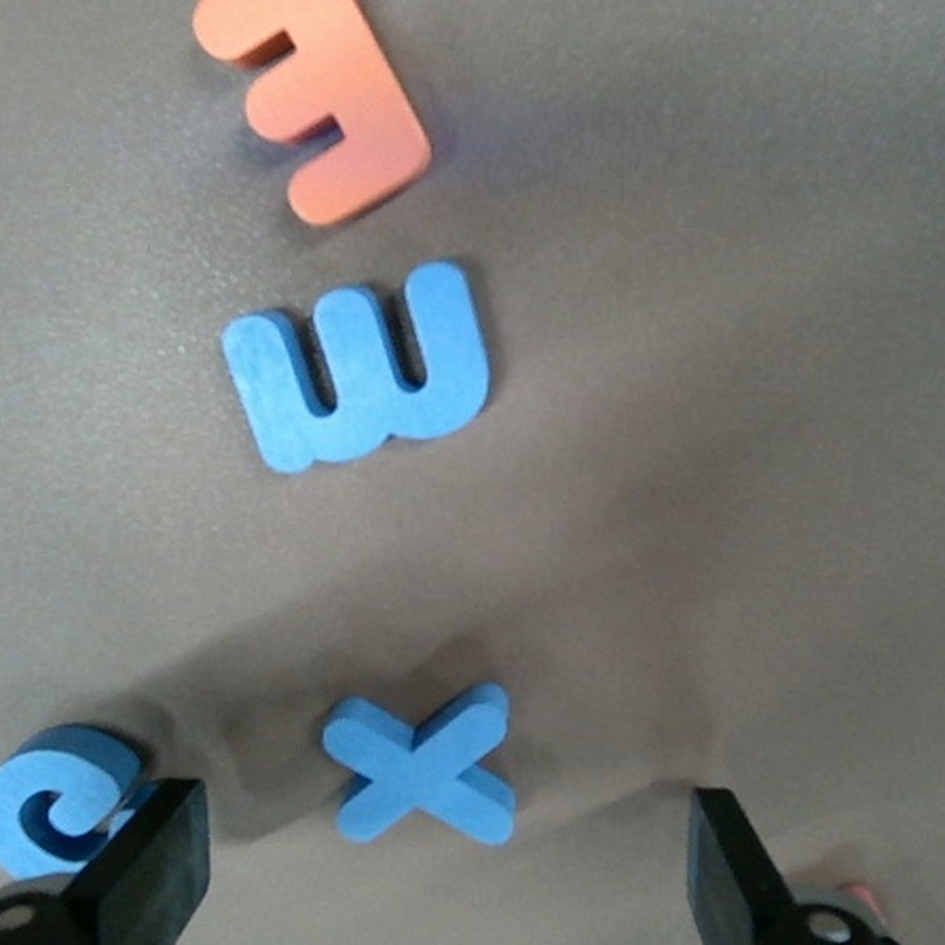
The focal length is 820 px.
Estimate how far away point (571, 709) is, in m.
0.14
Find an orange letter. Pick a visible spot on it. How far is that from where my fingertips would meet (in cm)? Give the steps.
Where the fingertips would meet: pixel (449, 826), depth ≈ 16.4 cm
Orange letter: pixel (332, 75), depth ≈ 10.7 cm
Forward = object depth − fingertip depth = 10.7 − 16.4 = -5.7 cm
Right of the fingertips ≈ -1.2 cm
Down from the fingertips ≈ -12.1 cm
Distance = √(forward² + right² + down²) = √((-5.7)² + (-1.2)² + (-12.1)²) = 13.4 cm
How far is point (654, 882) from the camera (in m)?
0.16
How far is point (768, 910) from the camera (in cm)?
11.4
